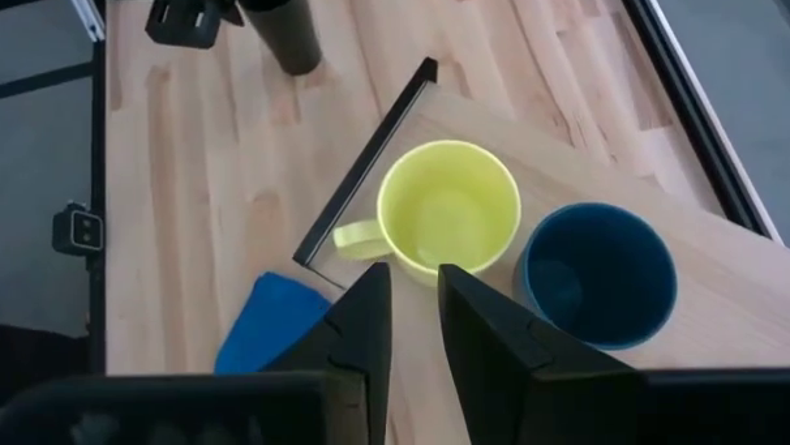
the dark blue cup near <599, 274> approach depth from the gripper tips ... 158 millimeters
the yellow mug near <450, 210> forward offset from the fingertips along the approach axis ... 216 millimeters
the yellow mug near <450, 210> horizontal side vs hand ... Right
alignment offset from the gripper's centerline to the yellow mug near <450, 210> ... Right: 41 millimeters, down: 62 millimeters
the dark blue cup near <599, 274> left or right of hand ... Right
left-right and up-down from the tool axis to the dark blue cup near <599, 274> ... Right: 135 millimeters, down: 87 millimeters
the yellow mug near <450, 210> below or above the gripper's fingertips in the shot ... Above
